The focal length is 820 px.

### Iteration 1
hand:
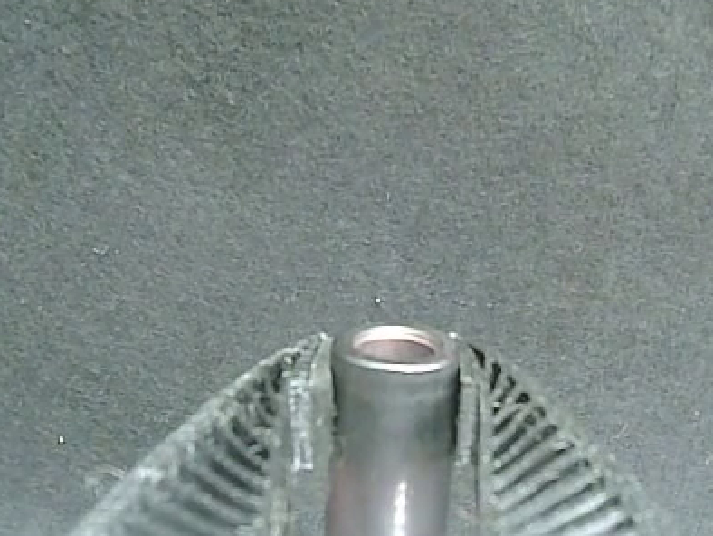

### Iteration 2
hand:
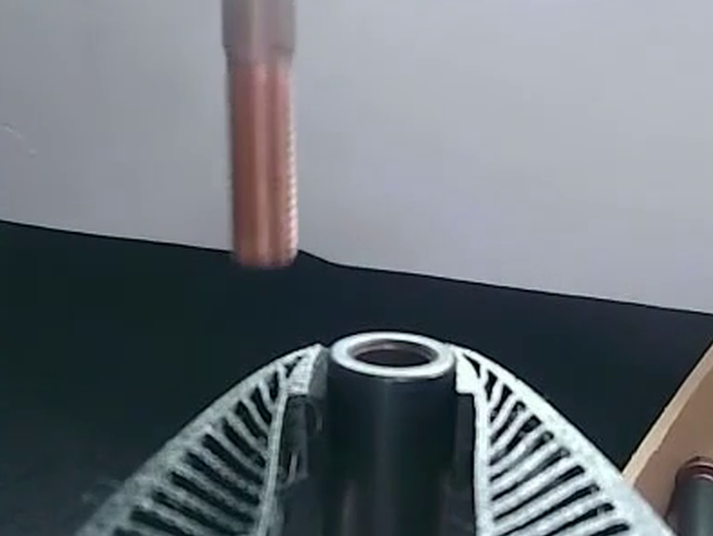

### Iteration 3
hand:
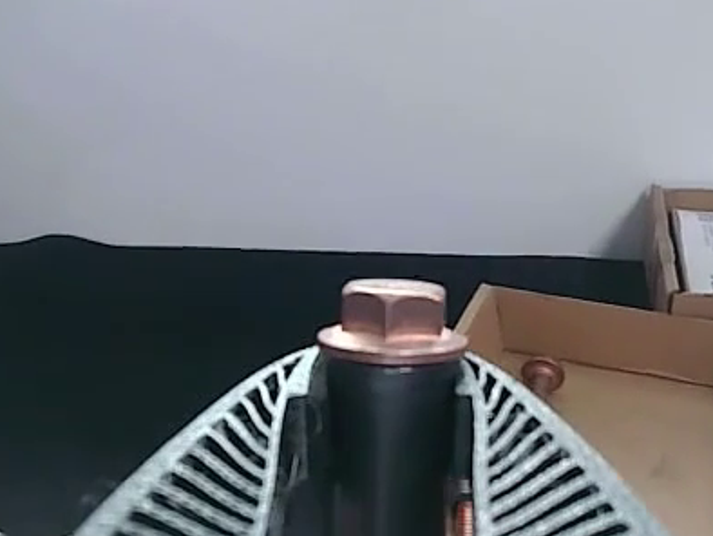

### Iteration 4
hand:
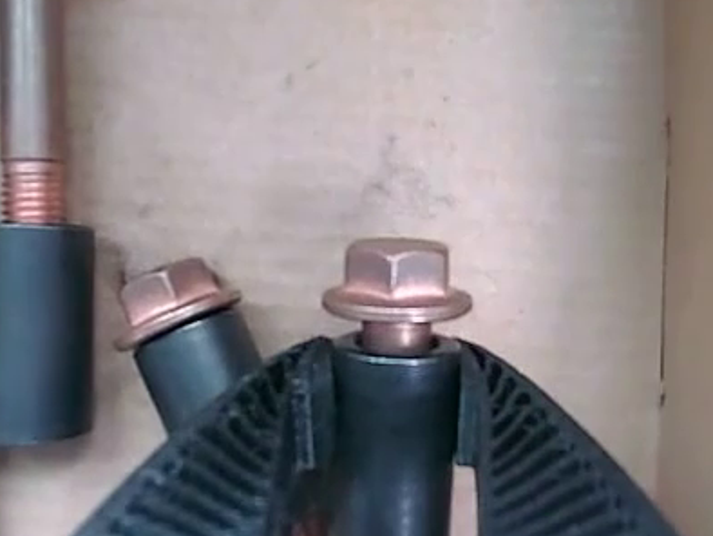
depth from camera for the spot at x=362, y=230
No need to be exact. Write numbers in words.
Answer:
One hundred fifty-five millimetres
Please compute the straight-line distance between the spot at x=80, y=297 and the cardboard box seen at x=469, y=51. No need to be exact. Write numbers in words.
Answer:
Eighty-four millimetres
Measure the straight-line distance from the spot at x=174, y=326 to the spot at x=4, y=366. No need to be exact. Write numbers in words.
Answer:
Twenty-eight millimetres
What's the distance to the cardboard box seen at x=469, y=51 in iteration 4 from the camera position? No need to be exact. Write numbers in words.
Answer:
One hundred fifty-four millimetres
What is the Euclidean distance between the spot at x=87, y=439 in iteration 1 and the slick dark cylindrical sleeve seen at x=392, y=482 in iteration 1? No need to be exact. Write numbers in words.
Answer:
One hundred twenty-nine millimetres
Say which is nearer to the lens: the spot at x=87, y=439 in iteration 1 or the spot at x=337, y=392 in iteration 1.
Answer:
The spot at x=337, y=392 in iteration 1
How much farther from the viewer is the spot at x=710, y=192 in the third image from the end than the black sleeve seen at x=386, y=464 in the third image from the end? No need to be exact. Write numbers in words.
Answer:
Three hundred forty-one millimetres
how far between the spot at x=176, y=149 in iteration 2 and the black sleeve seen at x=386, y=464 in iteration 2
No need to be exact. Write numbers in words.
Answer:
Five hundred thirty-six millimetres
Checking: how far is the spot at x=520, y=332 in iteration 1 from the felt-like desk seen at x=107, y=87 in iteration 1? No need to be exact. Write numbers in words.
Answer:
One hundred twenty-nine millimetres
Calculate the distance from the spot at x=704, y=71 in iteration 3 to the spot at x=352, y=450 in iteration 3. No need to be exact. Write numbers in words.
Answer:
Four hundred ninety-seven millimetres
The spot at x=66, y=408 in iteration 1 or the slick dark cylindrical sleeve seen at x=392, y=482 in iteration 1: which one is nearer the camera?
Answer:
The slick dark cylindrical sleeve seen at x=392, y=482 in iteration 1
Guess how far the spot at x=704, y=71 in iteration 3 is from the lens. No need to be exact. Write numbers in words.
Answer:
Five hundred thirty-four millimetres
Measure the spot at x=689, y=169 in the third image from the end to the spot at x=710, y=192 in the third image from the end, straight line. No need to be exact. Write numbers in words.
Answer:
Eighteen millimetres
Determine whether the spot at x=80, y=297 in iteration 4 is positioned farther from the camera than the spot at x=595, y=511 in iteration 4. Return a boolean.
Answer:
True
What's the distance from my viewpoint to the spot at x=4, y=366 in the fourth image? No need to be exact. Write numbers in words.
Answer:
One hundred forty-one millimetres
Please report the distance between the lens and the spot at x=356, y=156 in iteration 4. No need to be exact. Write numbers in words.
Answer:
One hundred fifty-six millimetres
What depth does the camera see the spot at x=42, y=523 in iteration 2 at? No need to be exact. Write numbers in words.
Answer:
Three hundred ninety-seven millimetres
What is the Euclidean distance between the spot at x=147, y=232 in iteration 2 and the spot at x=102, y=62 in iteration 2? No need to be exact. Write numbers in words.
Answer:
One hundred thirty-six millimetres
